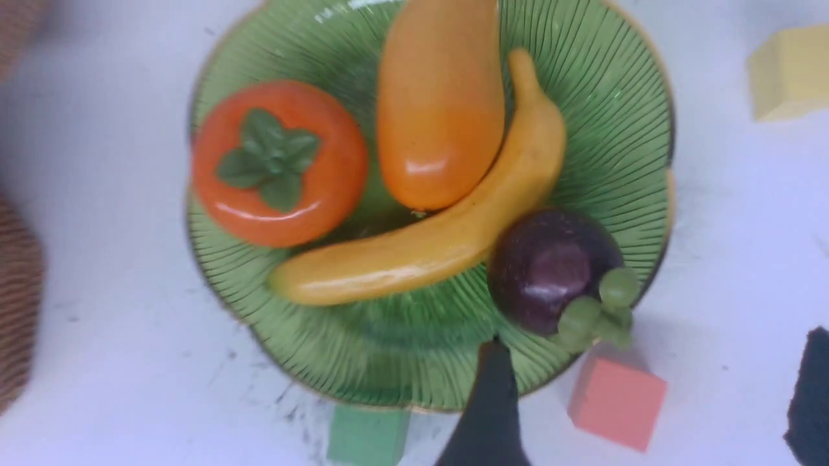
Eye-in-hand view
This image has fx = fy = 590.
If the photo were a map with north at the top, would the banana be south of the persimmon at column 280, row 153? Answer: Yes.
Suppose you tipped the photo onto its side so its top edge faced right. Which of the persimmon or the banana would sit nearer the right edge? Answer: The persimmon.
